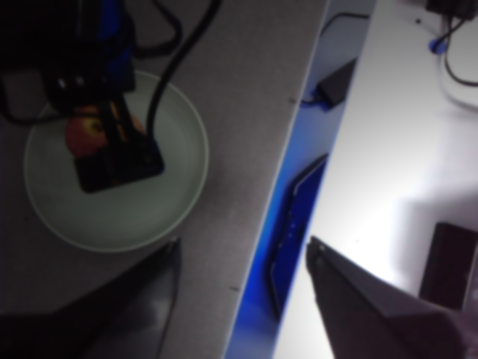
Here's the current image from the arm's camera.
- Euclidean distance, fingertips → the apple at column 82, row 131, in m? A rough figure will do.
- around 0.25 meters
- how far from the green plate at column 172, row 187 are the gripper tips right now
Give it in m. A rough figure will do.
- around 0.26 meters
